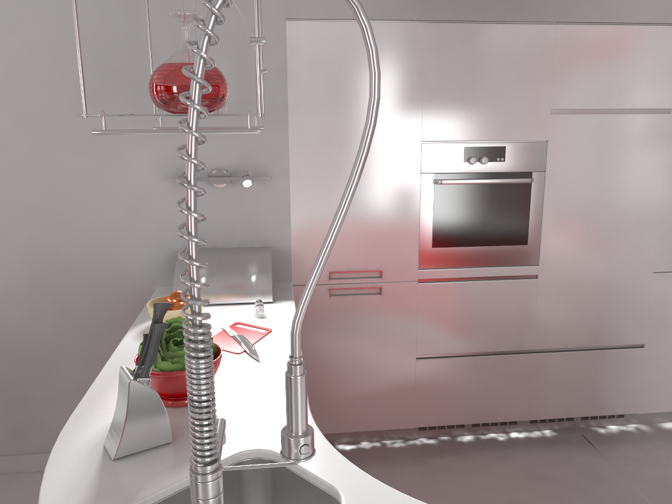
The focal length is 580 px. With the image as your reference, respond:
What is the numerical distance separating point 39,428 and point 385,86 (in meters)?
2.25

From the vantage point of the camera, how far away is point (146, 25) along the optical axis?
7.89 feet

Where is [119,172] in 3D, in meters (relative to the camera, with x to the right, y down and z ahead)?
(-0.94, -0.35, 2.52)

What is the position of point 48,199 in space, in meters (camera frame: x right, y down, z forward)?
(-1.24, -0.23, 2.51)

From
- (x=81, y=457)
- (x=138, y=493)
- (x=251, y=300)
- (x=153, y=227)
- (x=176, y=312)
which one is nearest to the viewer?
(x=138, y=493)

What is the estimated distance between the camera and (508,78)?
2.62 meters

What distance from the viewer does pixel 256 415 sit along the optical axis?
1.48 metres

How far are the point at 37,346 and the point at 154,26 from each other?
4.95ft

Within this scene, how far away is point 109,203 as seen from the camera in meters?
2.54

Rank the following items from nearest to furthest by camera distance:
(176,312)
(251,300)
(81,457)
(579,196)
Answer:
1. (81,457)
2. (176,312)
3. (251,300)
4. (579,196)

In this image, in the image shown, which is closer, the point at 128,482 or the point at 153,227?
the point at 128,482

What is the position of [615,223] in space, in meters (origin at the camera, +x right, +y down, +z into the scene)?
(1.36, -0.14, 2.83)

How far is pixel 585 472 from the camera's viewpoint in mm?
2718

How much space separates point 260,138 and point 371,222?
2.07ft

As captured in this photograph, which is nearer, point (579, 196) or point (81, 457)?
point (81, 457)

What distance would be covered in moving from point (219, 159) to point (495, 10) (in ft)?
4.50

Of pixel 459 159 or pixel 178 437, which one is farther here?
pixel 459 159

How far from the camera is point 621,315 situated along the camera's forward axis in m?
2.94

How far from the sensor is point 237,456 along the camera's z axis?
1.31m

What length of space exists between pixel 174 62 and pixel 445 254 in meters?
1.64

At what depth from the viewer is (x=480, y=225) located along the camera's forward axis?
2755 mm

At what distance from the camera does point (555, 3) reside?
2569mm

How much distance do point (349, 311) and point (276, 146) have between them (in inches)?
33.1
